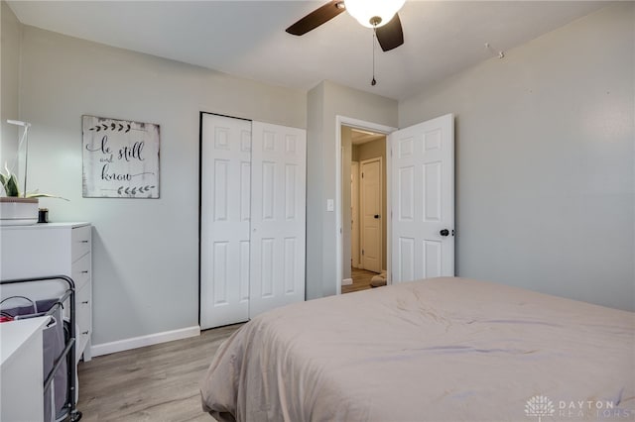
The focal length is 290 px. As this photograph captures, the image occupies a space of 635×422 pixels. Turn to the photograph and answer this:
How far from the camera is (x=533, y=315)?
1200mm

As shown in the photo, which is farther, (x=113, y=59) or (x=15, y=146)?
(x=113, y=59)

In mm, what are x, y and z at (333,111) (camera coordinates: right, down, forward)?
(170, -1037, 2965)

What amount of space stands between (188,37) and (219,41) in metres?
0.23

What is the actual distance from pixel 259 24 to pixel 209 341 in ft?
8.44

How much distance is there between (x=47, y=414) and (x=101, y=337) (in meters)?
1.15

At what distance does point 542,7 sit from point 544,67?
0.47 m

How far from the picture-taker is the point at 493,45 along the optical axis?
7.58 ft

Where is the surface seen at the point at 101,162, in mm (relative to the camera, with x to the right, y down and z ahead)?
(-1703, -380, 2250)

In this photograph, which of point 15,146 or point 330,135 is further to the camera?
point 330,135

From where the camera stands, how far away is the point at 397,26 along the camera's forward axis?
1.69 metres

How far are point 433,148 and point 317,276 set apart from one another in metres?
1.76

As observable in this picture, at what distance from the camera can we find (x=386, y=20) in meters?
1.53

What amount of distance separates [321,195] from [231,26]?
1628mm

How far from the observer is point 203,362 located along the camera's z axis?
2152 millimetres

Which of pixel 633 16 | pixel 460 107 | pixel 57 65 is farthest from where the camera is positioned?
pixel 460 107

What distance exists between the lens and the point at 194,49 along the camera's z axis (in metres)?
2.35

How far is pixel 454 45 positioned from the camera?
90.8 inches

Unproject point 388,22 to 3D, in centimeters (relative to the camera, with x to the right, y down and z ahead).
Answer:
(41, -109, 165)

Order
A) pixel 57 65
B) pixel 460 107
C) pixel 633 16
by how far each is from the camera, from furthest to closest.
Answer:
1. pixel 460 107
2. pixel 57 65
3. pixel 633 16

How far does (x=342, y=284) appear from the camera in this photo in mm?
4379

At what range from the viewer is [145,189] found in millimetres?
2402

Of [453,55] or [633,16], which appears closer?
[633,16]
